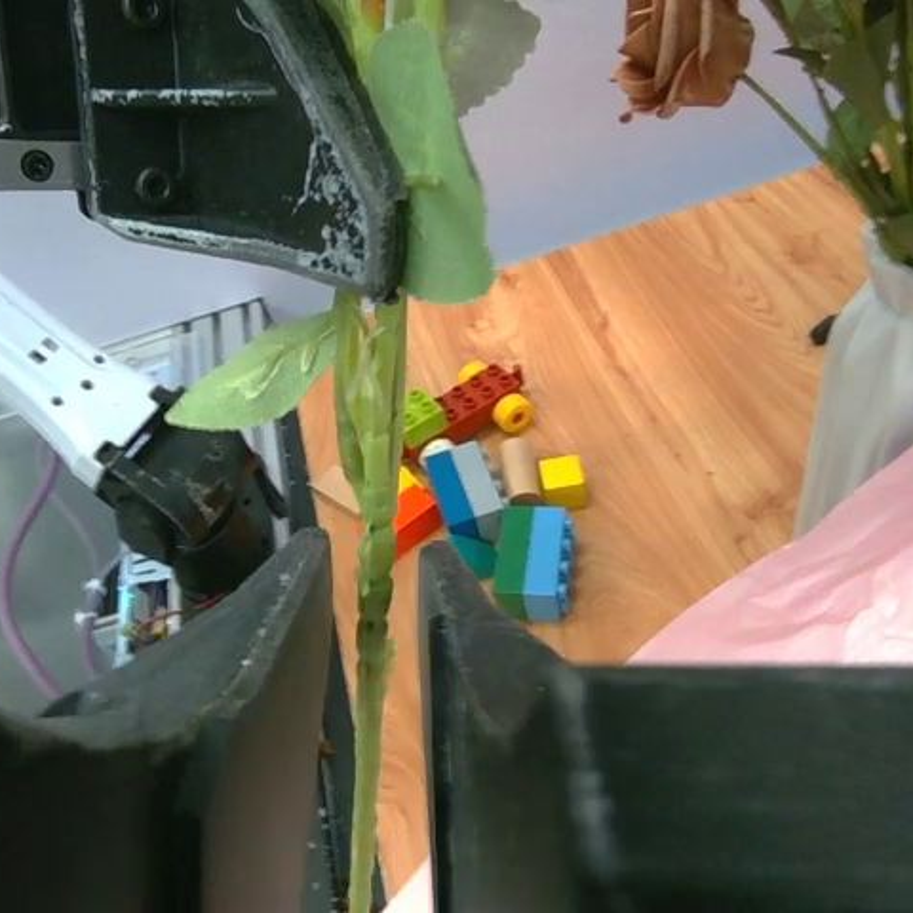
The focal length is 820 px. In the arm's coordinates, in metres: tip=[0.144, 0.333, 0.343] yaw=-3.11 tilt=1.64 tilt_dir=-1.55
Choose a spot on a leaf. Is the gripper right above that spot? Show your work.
Leaf: at (253, 388)
Where the gripper would land: below the image
Error right in the image ≈ -0.014 m
Error up in the image ≈ 0.013 m
Image right, in the arm's axes = (cos(yaw), sin(yaw)) = (cos(-3.11), sin(-3.11)) = (-1.000, -0.032)
Image up, in the arm's axes = (-sin(yaw), cos(yaw)) = (0.032, -1.000)
Move = error right × image right + error up × image up = -0.014 × (-1.000, -0.032) + 0.013 × (0.032, -1.000) = (0.014, -0.013) m
Goal = tip + move = (0.144, 0.333) + (0.014, -0.013) = (0.158, 0.320) m
Distance to move = √(0.014² + (-0.013)²) = 0.019 m
Lined up (within 0.02 m)? 0.019 < 0.02, so yes
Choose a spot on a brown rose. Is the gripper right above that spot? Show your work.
Brown rose: at (689, 37)
Where the gripper would land: below the image
Error right in the image ≈ 0.094 m
Error up in the image ≈ 0.167 m
Image right, in the arm's axes = (cos(yaw), sin(yaw)) = (cos(-3.11), sin(-3.11)) = (-1.000, -0.032)
Image up, in the arm's axes = (-sin(yaw), cos(yaw)) = (0.032, -1.000)
Move = error right × image right + error up × image up = 0.094 × (-1.000, -0.032) + 0.167 × (0.032, -1.000) = (-0.089, -0.170) m
Goal = tip + move = (0.144, 0.333) + (-0.089, -0.170) = (0.055, 0.163) m
Distance to move = √((-0.089)² + (-0.170)²) = 0.192 m
Lined up (within 0.02 m)? 0.192 ≥ 0.02, so no
